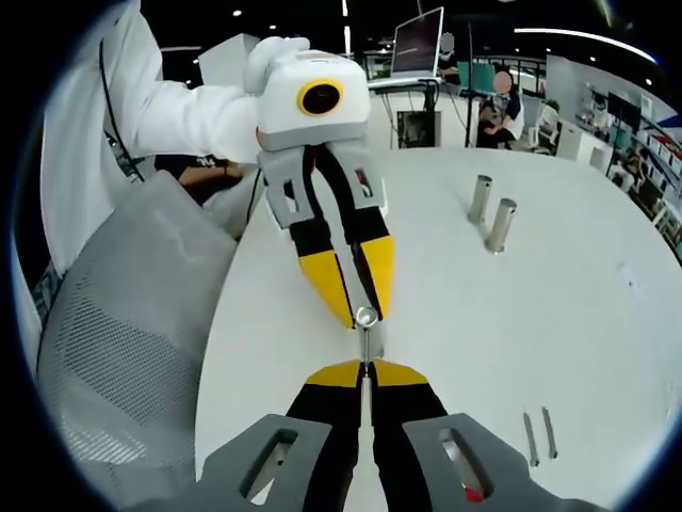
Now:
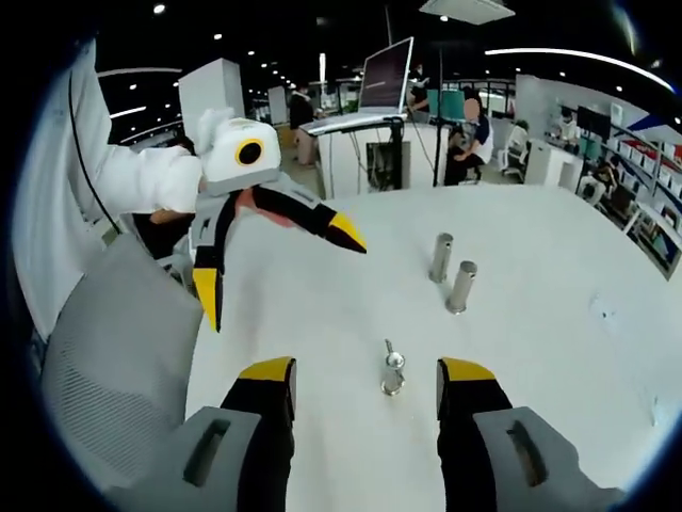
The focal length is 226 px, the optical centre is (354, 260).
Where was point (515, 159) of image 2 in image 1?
[545, 138]
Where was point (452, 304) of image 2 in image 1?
[490, 244]
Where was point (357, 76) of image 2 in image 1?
[383, 49]
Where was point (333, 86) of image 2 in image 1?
[359, 58]
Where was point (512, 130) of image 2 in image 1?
[542, 109]
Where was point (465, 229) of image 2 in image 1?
[499, 185]
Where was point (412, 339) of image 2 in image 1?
[453, 274]
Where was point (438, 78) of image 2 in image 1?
[468, 50]
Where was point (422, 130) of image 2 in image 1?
[455, 97]
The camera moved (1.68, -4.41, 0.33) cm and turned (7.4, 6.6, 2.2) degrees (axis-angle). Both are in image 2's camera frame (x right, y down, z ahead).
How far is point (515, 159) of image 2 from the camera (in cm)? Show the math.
In image 1: (545, 138)
Lens distortion: too large to triangulate
Depth by eye ≈ 240.5 cm
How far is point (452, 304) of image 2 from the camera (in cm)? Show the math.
In image 1: (490, 244)
Lens distortion: too large to triangulate
Depth by eye ≈ 24.0 cm
